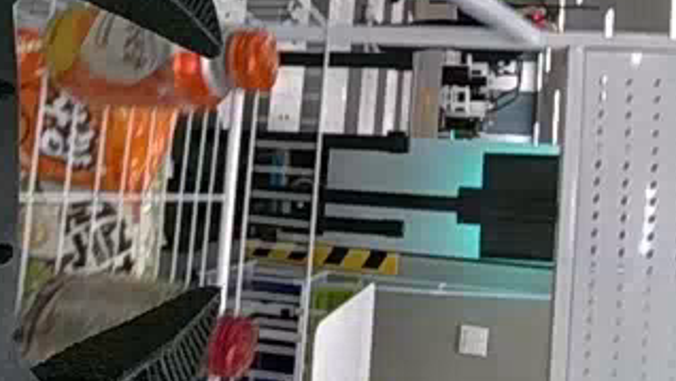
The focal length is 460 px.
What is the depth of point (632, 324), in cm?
41.9
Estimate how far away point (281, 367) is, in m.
1.76
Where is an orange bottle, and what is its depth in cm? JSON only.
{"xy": [149, 62], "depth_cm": 26.0}
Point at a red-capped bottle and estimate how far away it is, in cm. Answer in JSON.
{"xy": [230, 348], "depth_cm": 26.6}
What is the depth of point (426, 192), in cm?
216.6
